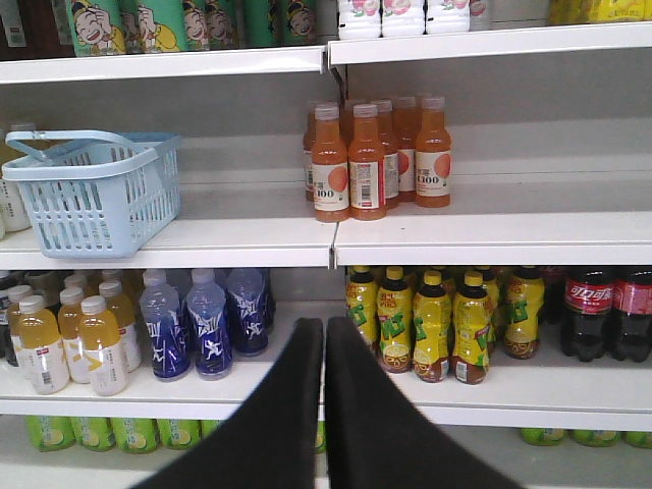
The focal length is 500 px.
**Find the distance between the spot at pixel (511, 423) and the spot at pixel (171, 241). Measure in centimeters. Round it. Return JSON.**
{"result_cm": 64}

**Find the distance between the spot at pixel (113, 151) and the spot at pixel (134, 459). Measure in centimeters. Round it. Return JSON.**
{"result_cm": 68}

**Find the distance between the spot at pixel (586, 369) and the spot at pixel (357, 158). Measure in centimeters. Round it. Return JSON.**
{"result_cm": 57}

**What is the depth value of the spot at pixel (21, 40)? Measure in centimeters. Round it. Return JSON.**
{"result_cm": 98}

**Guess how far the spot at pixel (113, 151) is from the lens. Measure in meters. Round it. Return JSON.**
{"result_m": 0.97}

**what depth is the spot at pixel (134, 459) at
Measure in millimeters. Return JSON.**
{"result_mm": 1124}

